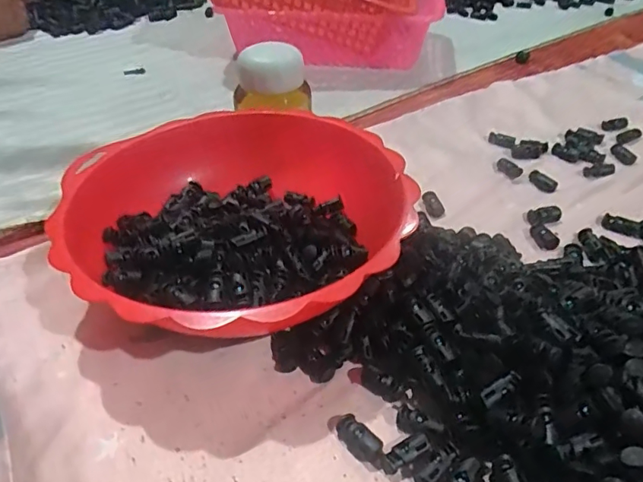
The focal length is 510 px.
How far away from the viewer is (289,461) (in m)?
0.278

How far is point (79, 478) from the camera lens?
0.270 meters

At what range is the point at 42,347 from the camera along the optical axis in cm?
34.3

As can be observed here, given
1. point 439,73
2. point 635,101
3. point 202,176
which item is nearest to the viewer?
point 202,176

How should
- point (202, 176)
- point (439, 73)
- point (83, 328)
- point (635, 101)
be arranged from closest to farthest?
point (83, 328), point (202, 176), point (635, 101), point (439, 73)

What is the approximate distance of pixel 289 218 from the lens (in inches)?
15.41

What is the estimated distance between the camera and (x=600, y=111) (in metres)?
0.578

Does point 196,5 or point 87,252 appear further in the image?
point 196,5

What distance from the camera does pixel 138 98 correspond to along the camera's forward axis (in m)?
0.635

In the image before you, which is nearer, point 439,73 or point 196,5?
point 439,73

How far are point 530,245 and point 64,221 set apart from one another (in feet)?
1.169

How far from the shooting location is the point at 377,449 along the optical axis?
0.902 ft

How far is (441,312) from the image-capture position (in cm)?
31.9

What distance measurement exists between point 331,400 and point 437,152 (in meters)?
0.305

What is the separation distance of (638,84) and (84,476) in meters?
0.724

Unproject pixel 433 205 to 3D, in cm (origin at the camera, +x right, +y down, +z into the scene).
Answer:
(9.9, -3.1, 45.0)

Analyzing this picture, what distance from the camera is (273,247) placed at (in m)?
0.352

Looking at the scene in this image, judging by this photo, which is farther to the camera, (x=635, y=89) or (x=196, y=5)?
(x=196, y=5)

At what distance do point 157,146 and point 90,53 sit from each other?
1.405ft

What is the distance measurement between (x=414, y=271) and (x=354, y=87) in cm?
37.5

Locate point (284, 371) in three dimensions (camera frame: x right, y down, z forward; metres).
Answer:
(-0.024, 0.084, 0.326)

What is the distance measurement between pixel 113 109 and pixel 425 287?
18.48 inches

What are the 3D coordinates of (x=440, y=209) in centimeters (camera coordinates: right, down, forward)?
(10.4, -2.8, 44.7)
